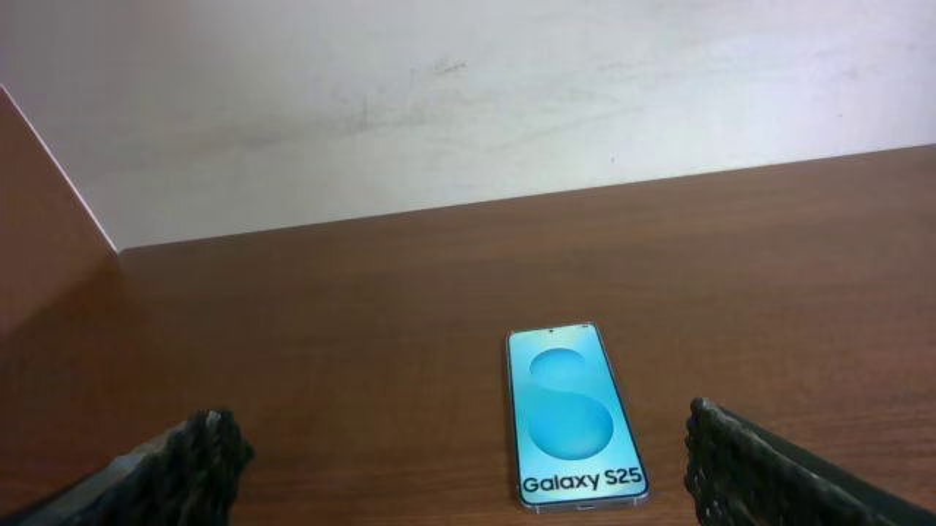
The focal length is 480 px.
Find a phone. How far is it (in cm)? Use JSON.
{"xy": [579, 466], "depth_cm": 27.0}
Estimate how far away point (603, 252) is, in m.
0.47
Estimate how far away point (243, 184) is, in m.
0.63
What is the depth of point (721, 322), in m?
0.36
